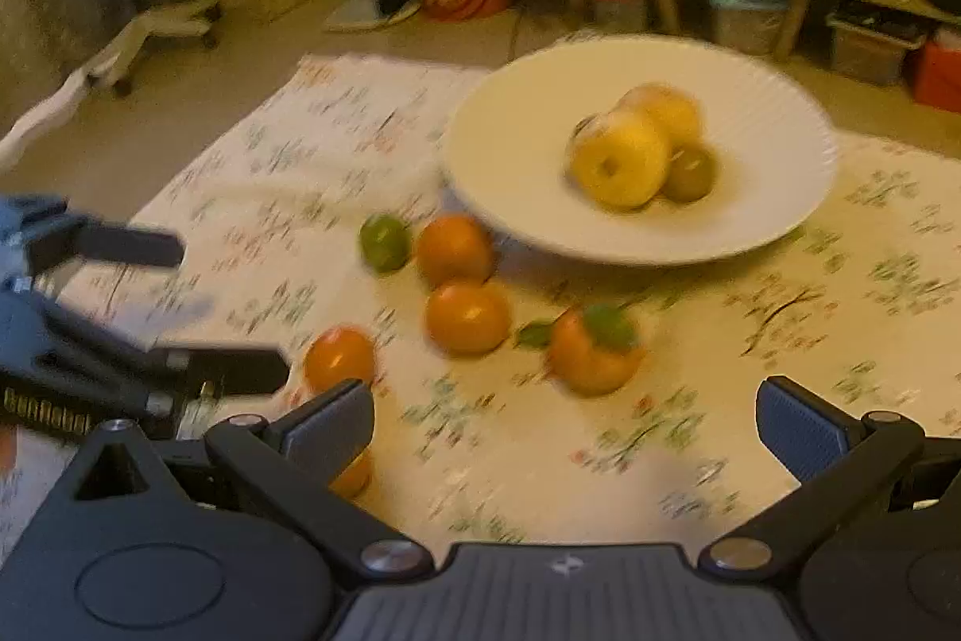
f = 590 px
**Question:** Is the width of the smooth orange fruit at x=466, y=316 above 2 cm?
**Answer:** Yes.

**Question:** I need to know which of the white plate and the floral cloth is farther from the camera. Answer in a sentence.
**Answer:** Of the two, the white plate and the floral cloth, the farther is the white plate.

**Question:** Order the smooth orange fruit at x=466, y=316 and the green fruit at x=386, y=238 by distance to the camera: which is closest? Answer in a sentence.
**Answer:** Looking at the smooth orange fruit at x=466, y=316 and the green fruit at x=386, y=238, the camera sits closer to the smooth orange fruit.

